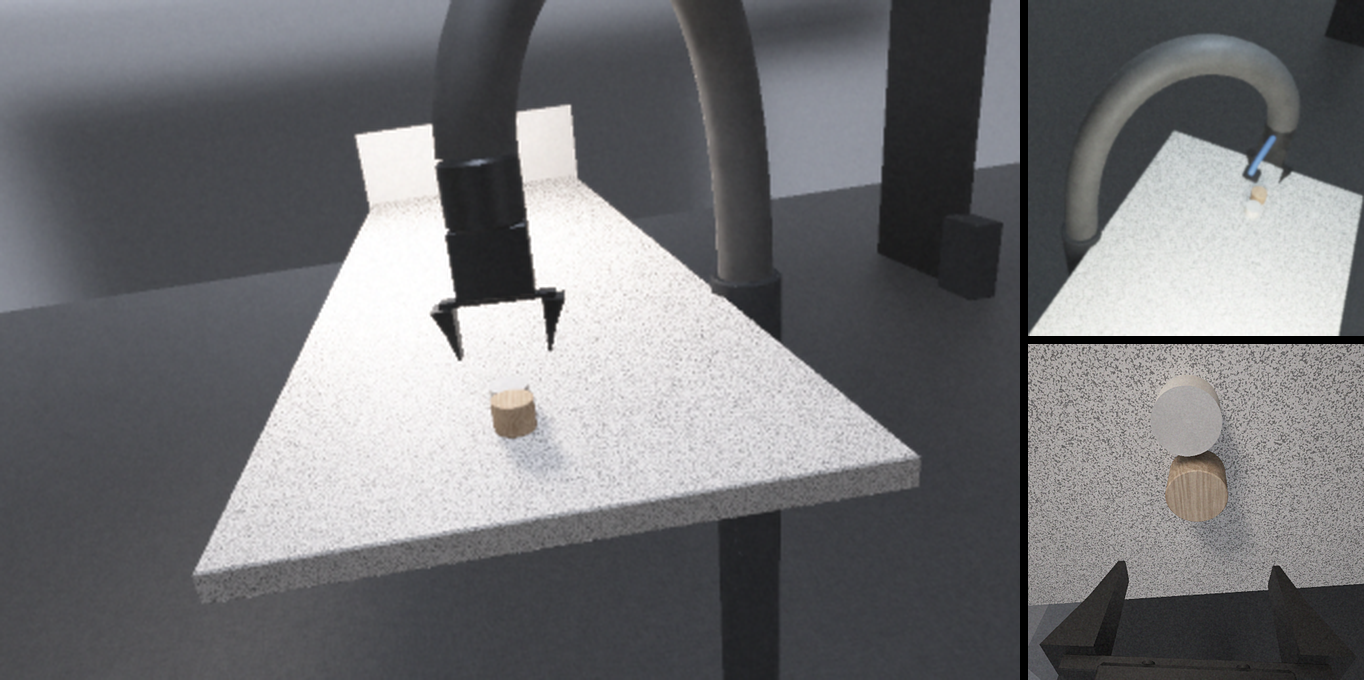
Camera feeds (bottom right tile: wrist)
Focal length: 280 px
Prompt: Compare the depth of the point at (1251, 571) and the cylinder at (1197, 487); which is closer to the camera?
Response: the cylinder at (1197, 487)

Prompt: Compare the depth of the point at (1180, 558) and the point at (1176, 418); which is closer to the camera?
Response: the point at (1176, 418)

Prompt: Compare the depth of the point at (1041, 577) and the point at (1185, 620); which is closer to the camera?
Response: the point at (1041, 577)

Prompt: Compare the depth of the point at (1193, 564) and the point at (1125, 405); which is closer to the camera?
Response: the point at (1125, 405)

Prompt: How far apart are the point at (1251, 571) and the cylinder at (1197, 487) in real space, point to point? Roughly is fine. Spell it out.
Response: five inches

Prompt: How far are the point at (1125, 405) and the point at (1193, 564) from each other? Roughly is fine. Spell it out.
Response: six inches

